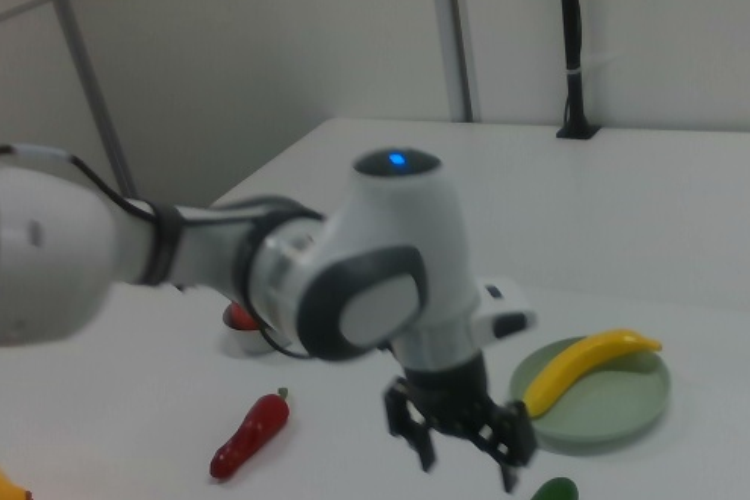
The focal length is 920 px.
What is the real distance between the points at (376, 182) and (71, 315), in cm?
24.1
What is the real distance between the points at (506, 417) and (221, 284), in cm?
27.0
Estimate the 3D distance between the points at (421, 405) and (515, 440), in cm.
9.0
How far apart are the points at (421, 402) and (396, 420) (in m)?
0.084
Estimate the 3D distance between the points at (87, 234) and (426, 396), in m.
0.348
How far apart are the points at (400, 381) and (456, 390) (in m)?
0.099
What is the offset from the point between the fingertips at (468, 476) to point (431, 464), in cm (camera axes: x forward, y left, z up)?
2.0, 3.8, 0.9
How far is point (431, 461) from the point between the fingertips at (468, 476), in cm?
4.4
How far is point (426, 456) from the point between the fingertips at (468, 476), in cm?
4.7
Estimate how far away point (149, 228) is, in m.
0.674
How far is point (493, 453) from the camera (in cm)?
84.9
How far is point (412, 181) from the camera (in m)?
0.684
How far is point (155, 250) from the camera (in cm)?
68.5
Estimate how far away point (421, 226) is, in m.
0.700
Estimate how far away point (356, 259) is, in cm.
67.2
